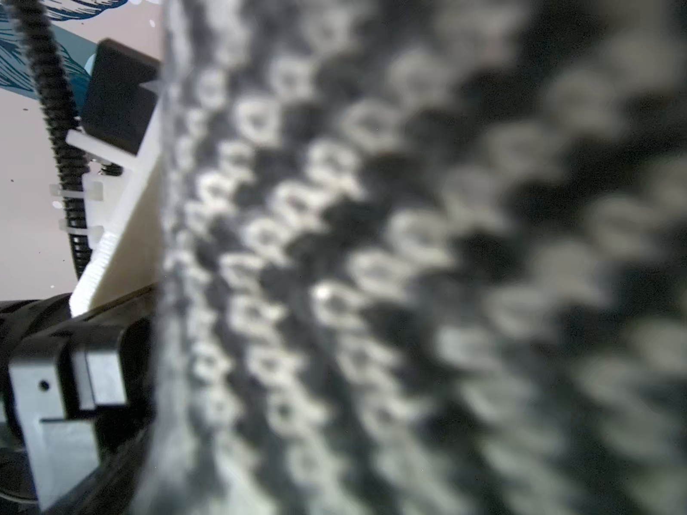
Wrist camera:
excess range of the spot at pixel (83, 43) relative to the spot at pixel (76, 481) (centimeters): 25.1
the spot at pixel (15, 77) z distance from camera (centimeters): 30.6
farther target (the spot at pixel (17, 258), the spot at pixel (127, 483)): spot at pixel (17, 258)
